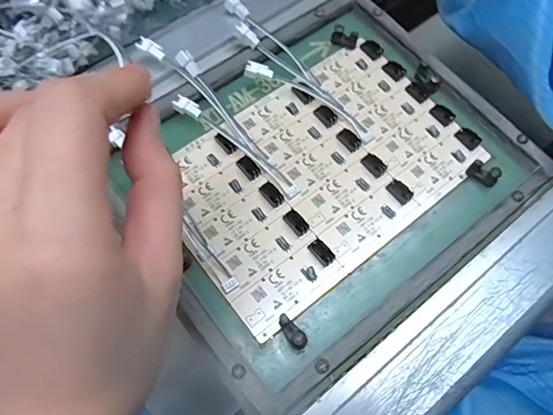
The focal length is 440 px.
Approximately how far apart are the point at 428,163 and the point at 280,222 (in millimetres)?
107

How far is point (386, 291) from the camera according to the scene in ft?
0.84

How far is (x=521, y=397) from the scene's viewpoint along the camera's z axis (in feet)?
1.44

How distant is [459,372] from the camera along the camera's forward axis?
0.23 m

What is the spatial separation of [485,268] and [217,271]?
0.519 ft

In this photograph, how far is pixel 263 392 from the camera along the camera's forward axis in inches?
8.95

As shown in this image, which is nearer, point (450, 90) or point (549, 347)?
point (450, 90)

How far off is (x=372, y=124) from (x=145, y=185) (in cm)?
19.2

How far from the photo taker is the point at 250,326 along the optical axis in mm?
250

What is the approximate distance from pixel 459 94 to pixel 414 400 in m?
0.20

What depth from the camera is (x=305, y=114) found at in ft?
1.00

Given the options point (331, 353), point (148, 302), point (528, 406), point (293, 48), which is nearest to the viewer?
point (148, 302)

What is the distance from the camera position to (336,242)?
0.27 metres

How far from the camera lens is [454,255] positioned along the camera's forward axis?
257 millimetres

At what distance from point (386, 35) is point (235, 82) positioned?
0.385ft

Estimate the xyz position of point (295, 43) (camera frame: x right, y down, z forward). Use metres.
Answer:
(0.014, -0.121, 0.327)

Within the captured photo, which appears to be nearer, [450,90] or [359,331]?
[359,331]

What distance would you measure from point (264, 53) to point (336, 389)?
0.23 meters

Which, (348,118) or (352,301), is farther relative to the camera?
(348,118)

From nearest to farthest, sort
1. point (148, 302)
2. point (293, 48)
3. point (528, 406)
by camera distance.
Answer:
point (148, 302)
point (293, 48)
point (528, 406)

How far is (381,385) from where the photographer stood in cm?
22.8

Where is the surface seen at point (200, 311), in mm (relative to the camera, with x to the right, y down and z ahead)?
(-42, 57, 244)

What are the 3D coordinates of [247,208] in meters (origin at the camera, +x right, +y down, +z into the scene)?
(-0.018, 0.000, 0.278)
